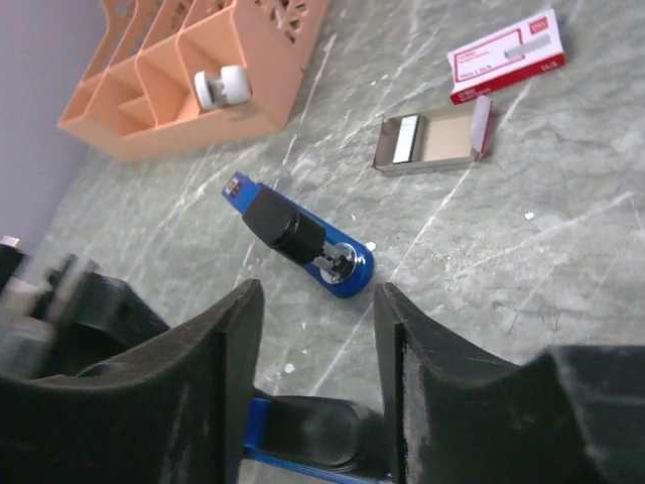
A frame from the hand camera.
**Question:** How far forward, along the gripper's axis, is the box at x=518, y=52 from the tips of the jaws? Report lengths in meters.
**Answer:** 0.175 m

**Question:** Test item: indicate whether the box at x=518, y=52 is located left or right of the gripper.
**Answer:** Right

